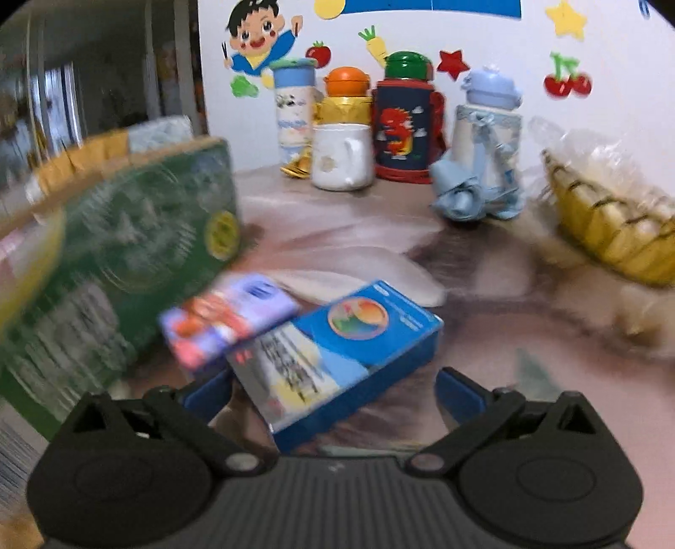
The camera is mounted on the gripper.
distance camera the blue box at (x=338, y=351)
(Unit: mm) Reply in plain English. The distance between the lens and the blue box at (x=338, y=351) is 134 mm.
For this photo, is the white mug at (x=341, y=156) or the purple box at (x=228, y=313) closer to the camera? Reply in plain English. Depth-wise, of the white mug at (x=341, y=156) and the purple box at (x=228, y=313), the nearer is the purple box.
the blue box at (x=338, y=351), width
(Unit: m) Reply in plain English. For the blue box at (x=338, y=351), the width is 0.052 m.
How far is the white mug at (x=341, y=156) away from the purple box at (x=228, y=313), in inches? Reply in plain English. The 3D distance between the white mug at (x=341, y=156) and the purple box at (x=228, y=313) comes to 11.0 in.
